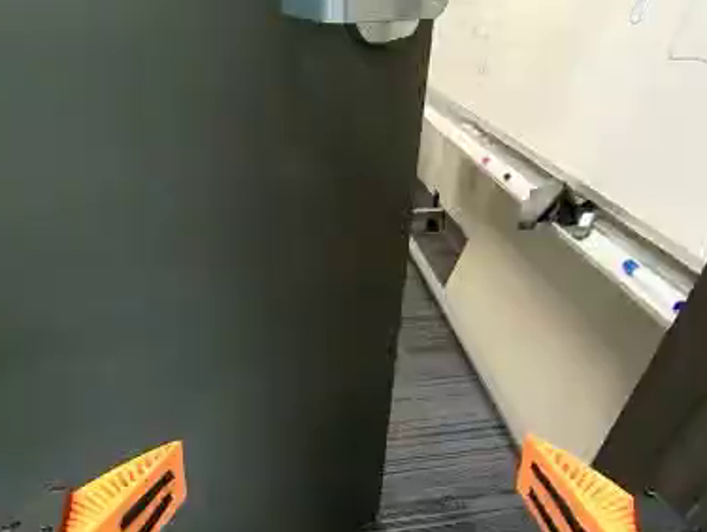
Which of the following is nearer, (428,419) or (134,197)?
(134,197)

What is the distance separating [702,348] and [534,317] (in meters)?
0.969

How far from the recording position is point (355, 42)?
47.8cm

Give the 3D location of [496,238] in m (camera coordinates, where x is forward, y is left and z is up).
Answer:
(1.393, -0.429, 0.075)

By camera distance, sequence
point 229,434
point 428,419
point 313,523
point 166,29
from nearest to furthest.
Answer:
point 166,29, point 229,434, point 313,523, point 428,419

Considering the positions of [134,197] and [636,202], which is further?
[636,202]

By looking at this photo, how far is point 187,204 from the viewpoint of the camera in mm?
427

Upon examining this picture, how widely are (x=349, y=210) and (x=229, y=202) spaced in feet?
0.522

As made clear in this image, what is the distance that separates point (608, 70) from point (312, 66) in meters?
0.583

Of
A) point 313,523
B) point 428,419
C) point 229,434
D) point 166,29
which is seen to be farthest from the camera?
point 428,419

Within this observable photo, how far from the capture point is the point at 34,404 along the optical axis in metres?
0.395

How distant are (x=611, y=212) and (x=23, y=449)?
0.876 meters

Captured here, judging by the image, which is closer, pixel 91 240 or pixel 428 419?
pixel 91 240

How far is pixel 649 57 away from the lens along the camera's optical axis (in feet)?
2.362

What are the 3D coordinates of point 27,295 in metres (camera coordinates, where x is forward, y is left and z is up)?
(0.362, 0.268, -0.024)

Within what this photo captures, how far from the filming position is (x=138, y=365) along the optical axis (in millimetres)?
451

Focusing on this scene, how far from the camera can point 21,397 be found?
0.385 m

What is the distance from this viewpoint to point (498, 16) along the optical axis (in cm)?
116.0

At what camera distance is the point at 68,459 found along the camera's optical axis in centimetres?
43.7

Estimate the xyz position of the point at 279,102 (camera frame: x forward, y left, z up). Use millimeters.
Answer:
(450, 69, 148)

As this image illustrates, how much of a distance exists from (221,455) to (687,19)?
0.853 meters

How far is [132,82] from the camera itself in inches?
14.33

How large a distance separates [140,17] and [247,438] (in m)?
0.488
